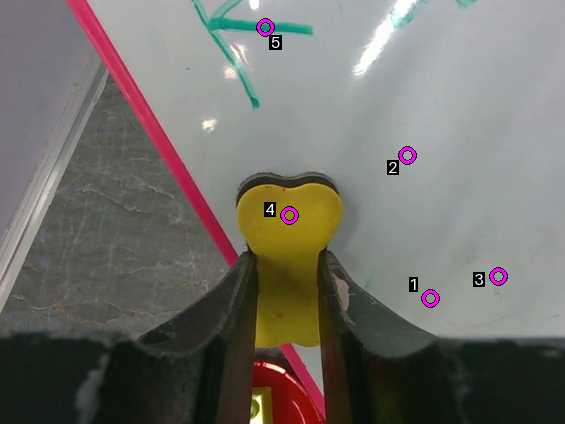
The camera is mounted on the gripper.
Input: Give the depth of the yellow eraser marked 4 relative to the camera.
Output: 135mm or so.
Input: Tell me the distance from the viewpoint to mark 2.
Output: About 148mm from the camera.
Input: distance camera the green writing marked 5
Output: The depth is 124mm.
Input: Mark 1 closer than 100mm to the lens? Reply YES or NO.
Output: NO
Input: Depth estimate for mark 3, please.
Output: That's 171mm.
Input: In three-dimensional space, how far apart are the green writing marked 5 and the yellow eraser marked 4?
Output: It comes to 62mm.
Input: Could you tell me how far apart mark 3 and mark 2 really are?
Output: Close to 75mm.
